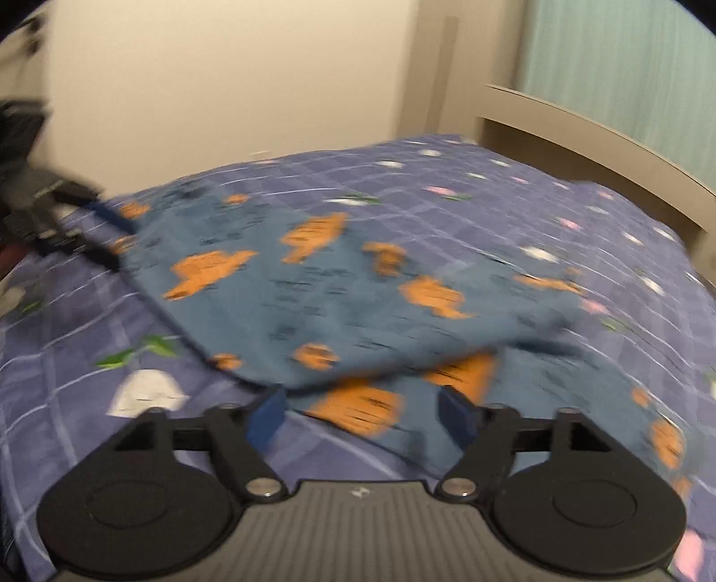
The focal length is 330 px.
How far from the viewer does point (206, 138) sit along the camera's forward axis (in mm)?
1150

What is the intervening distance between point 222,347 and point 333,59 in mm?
1699

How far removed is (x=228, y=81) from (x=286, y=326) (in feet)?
4.433

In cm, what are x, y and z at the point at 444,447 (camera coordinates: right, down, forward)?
(4.6, 7.6, 16.8)

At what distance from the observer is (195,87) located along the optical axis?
973 mm

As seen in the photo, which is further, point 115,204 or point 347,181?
point 347,181

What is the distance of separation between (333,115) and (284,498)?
1851 mm

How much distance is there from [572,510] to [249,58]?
5.174ft

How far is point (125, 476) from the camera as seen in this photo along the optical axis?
48 mm

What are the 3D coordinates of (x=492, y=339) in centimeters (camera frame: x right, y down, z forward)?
(9.0, 2.0, 21.4)

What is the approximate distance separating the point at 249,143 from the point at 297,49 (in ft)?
1.687

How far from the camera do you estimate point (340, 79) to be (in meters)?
1.434

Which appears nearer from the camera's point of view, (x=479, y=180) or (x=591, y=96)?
(x=479, y=180)

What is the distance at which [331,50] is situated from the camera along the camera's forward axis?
1.282 metres

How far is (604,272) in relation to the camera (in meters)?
0.391

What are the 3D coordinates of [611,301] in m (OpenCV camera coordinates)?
(0.310, -0.011, 0.326)

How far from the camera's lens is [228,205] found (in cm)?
38.6

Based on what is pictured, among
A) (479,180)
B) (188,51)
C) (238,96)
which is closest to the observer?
(479,180)

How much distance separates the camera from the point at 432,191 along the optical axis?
56.0cm

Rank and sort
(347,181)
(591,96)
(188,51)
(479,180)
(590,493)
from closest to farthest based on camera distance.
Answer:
(590,493), (347,181), (479,180), (188,51), (591,96)

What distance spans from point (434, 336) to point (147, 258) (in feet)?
0.936

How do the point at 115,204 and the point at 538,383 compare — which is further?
the point at 115,204

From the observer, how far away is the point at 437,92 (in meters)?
1.625
